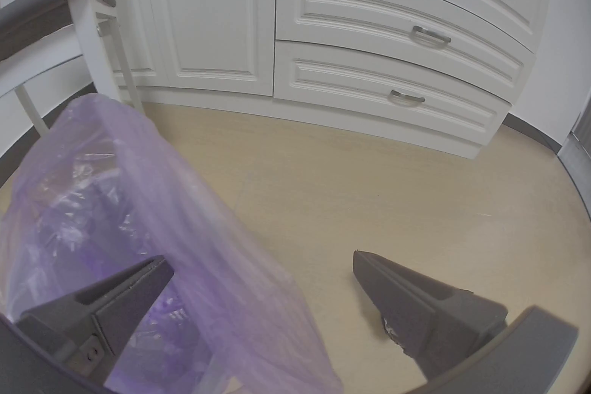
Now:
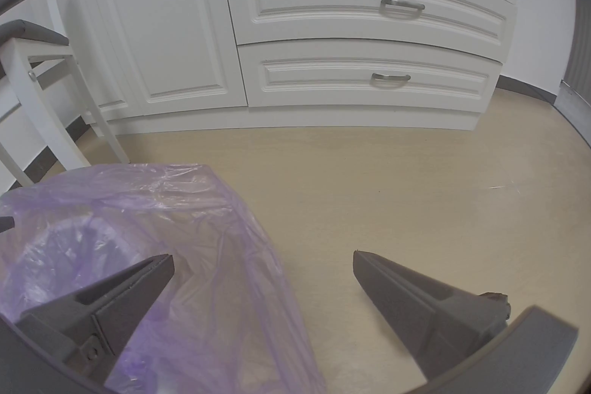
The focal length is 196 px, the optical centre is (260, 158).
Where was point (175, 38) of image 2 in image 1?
[218, 21]
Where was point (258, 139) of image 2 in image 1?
[276, 129]
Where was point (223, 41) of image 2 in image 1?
[263, 33]
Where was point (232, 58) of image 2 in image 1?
[268, 51]
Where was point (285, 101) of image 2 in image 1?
[308, 99]
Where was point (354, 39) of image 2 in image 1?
[382, 56]
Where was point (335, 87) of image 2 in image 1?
[356, 95]
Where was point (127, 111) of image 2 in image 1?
[154, 80]
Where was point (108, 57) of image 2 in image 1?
[146, 25]
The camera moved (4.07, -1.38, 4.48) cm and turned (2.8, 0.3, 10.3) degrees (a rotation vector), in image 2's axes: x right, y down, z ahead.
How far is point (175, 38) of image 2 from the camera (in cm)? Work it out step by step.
Same point in image 1: (218, 21)
Lens distortion: too large to triangulate
Depth by eye ≈ 45.5 cm
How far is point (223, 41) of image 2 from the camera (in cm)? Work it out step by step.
Same point in image 1: (263, 33)
Lens distortion: too large to triangulate
Depth by eye ≈ 45.0 cm
